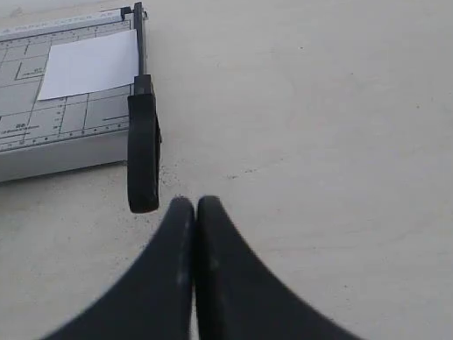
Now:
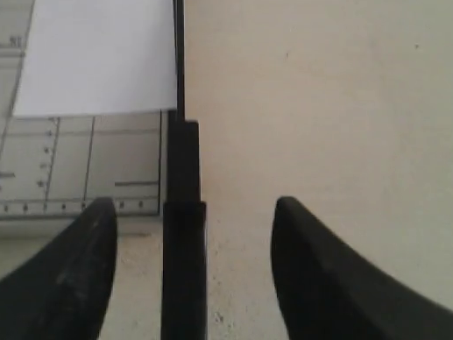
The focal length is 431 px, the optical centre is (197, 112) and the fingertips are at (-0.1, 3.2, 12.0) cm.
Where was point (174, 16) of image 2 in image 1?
[137, 42]
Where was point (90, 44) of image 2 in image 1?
[85, 63]
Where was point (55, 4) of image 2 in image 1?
[63, 50]
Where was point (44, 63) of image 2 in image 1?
[56, 76]
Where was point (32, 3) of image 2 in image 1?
[48, 52]
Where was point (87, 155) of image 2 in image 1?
[84, 111]
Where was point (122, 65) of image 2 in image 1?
[105, 69]
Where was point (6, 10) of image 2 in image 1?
[31, 58]
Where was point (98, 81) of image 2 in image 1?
[90, 78]
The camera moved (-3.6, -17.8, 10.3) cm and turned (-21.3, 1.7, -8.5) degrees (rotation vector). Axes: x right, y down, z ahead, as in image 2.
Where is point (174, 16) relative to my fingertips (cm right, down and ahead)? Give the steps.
Same point in image 1: (137, 42)
Lens distortion: small
With the camera's turn undone = (137, 42) rotated by (21.3, -1.7, 8.5) degrees = (140, -153)
Shift in y = -153 - 16 = -169 px
Pixels from centre = -153 - 112 = -265 px
Depth = (focal length * move down - pixels from centre * move ahead) / shift = (431 * (-17.8) - (-265) * 10.3) / (-169) = (-7671.8 - (-2729.5)) / (-169) = -4942.3 / (-169) = 29.2 cm
Right of the camera = (x - centre x) * depth / focal length = (174 - 197) * 29.2 / 431 = -1.6 cm
Down from the camera = (y - centre y) * depth / focal length = (16 - 112) * 29.2 / 431 = -6.5 cm
From the fingertips = (right, down, depth) - fingertips = (-1.6, -6.5, 29.2) - (-0.1, 3.2, 12.0) = (-1.5, -9.7, 17.2) cm
If I closed now, would that point be between the fingertips? no
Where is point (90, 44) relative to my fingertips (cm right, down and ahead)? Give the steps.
Same point in image 1: (85, 63)
Lens distortion: small
With the camera's turn undone = (85, 63) rotated by (21.3, -1.7, 8.5) degrees = (78, -136)
Shift in y = -136 - 44 = -180 px
Pixels from centre = -136 - 112 = -248 px
Depth = (focal length * move down - pixels from centre * move ahead) / shift = (431 * (-17.8) - (-248) * 10.3) / (-180) = (-7671.8 - (-2554.4)) / (-180) = -5117.4 / (-180) = 28.4 cm
Right of the camera = (x - centre x) * depth / focal length = (90 - 197) * 28.4 / 431 = -7.1 cm
Down from the camera = (y - centre y) * depth / focal length = (44 - 112) * 28.4 / 431 = -4.5 cm
From the fingertips = (right, down, depth) - fingertips = (-7.1, -4.5, 28.4) - (-0.1, 3.2, 12.0) = (-7.0, -7.7, 16.4) cm
If I closed now, would that point be between the fingertips? no
